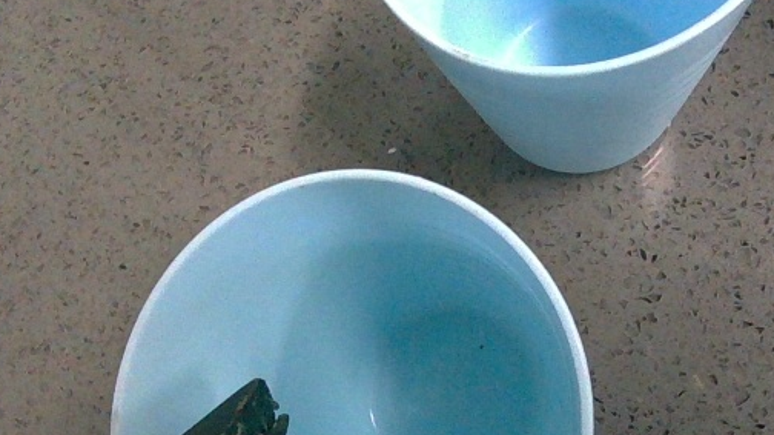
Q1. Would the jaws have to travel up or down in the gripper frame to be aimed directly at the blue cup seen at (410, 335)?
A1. Down

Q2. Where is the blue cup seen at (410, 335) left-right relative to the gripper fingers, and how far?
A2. Left: 2.5 centimeters

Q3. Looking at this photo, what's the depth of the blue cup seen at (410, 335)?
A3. 17.3 centimeters

